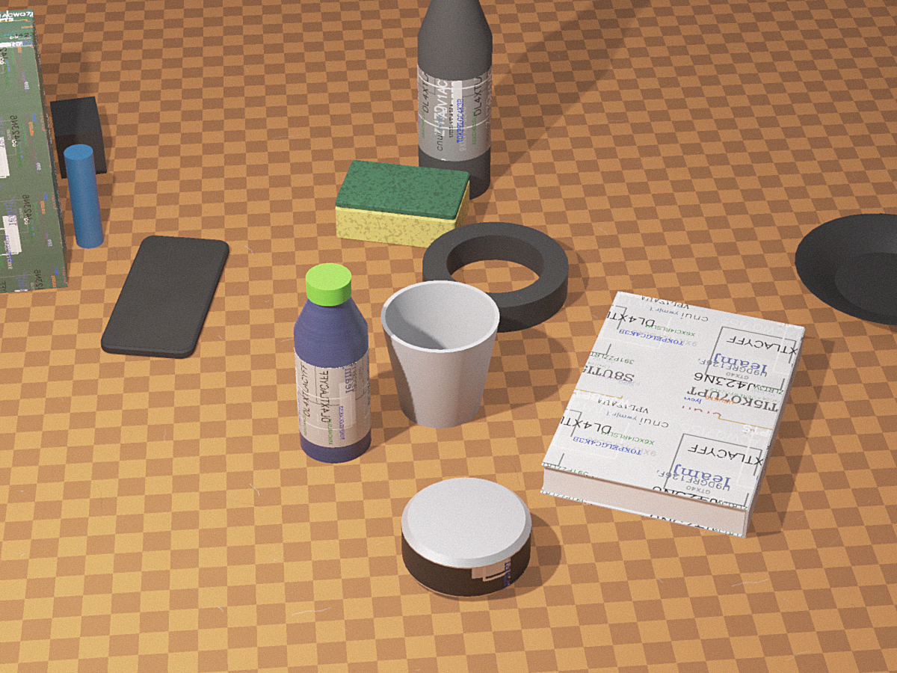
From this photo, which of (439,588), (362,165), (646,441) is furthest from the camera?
(362,165)

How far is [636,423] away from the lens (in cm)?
139.5

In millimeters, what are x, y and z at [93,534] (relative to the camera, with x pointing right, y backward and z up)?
(-238, -1344, -132)

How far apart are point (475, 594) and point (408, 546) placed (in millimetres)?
53

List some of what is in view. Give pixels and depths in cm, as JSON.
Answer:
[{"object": "book", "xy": [676, 414], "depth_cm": 140.3}]

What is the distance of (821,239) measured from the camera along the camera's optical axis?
5.213 ft

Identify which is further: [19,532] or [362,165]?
[362,165]

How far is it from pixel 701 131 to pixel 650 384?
1.271 feet

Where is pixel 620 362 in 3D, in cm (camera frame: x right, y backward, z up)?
(12.4, -144.9, -1.9)

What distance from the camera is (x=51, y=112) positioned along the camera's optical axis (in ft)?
5.587

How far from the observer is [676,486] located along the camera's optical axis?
1.344 metres

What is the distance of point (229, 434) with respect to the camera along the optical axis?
1.425m

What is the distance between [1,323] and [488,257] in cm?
38.1

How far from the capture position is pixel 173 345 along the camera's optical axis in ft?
4.898

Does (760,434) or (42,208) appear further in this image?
(42,208)

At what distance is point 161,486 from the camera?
138.2 centimetres

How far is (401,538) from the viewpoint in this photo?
1.313 metres

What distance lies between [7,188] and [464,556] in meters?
0.477
